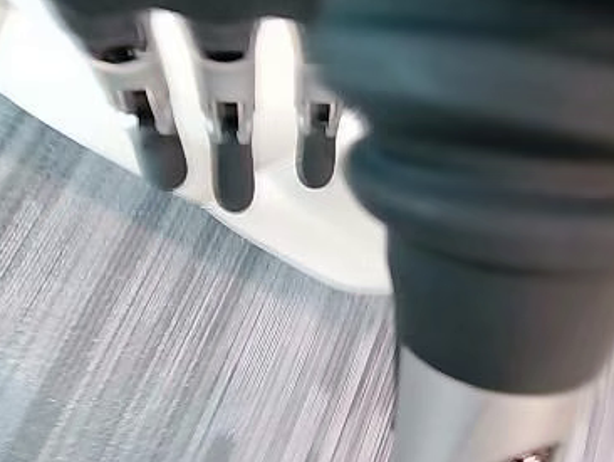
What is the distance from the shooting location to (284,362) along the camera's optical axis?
1.992 ft

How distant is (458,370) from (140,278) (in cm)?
53.8

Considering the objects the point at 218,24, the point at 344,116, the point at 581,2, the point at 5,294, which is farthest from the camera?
the point at 5,294

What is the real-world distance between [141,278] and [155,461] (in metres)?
0.200

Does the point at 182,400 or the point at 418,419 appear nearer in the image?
the point at 418,419

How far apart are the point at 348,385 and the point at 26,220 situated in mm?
411

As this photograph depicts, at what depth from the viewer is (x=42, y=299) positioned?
1.692 ft

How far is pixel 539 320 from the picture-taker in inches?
2.07

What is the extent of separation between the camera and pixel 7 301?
1.651 feet

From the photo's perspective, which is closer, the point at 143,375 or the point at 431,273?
the point at 431,273

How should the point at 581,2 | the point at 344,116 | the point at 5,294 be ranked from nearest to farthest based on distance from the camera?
the point at 581,2, the point at 344,116, the point at 5,294

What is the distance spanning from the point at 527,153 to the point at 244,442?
0.588 meters

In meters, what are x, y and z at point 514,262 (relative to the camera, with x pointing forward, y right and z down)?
(0.050, 0.020, 0.003)

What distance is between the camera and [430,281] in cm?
5.5

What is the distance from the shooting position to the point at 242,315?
596mm

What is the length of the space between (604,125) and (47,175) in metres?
0.574

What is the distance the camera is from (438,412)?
6.2 cm

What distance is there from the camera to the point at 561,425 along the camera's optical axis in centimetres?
6.1

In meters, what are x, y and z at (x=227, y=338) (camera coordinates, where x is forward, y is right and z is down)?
(0.584, -0.094, 0.126)

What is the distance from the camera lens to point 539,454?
62mm

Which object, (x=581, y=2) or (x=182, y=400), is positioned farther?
(x=182, y=400)

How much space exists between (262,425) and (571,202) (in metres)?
0.588

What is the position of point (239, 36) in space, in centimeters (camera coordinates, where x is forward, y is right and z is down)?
(16.6, -2.1, -5.9)
